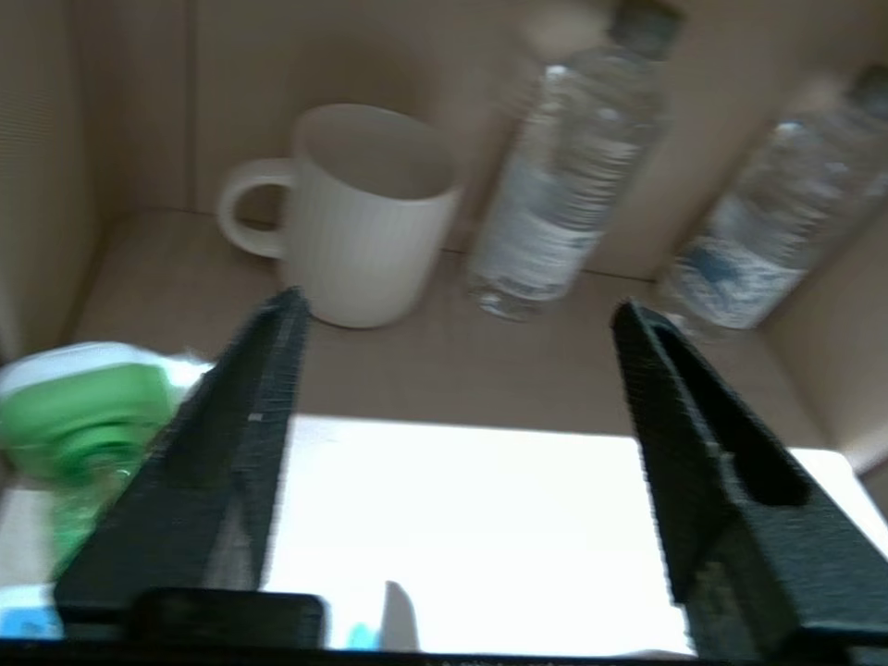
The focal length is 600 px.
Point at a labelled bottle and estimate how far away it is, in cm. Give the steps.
Location: (591, 130)
Edge pixels: (520, 134), (630, 180)
Size in the image = √((630 - 520)² + (180 - 134)²) = 119 px
True size ≈ 6.8 cm
Depth = focal length × true size / size in the image = 600 × 6.8 / 119 = 34.3 cm
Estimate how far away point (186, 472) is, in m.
0.075
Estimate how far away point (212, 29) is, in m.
0.325
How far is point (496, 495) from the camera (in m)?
0.315
